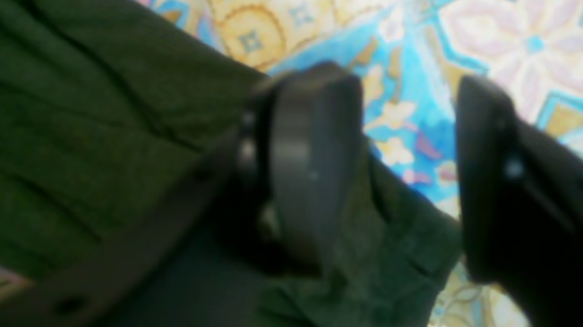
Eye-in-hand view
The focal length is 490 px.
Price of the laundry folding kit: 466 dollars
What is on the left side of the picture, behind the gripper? A crumpled dark green cloth.
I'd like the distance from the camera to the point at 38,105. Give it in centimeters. 28.7 centimetres
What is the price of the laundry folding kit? The laundry folding kit costs 466 dollars.
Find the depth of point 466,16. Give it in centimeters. 19.8 centimetres
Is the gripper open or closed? It looks open.
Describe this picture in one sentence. Blurry dark gripper fingers are held close over a crumpled dark green cloth lying on a colourful patterned surface.
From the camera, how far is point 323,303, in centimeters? 24.4 centimetres
